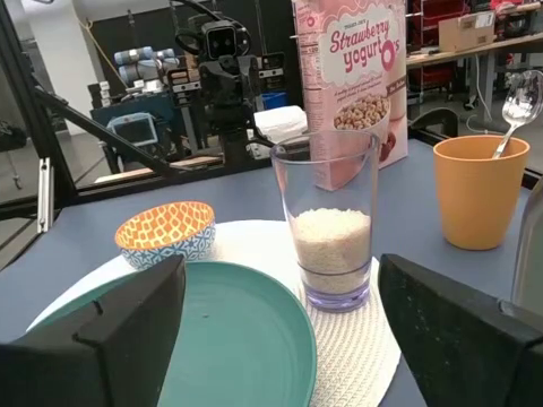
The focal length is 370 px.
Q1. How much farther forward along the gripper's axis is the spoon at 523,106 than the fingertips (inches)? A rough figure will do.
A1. ~10 in

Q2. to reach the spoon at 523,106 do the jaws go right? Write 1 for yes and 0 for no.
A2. 1

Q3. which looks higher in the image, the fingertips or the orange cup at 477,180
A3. The orange cup at 477,180

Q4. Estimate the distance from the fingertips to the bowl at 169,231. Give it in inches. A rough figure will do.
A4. ~14 in

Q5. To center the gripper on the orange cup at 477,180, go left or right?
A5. Right

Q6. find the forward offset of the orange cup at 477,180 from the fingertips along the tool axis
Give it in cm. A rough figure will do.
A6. ~22 cm

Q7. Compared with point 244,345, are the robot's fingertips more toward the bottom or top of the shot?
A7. Top

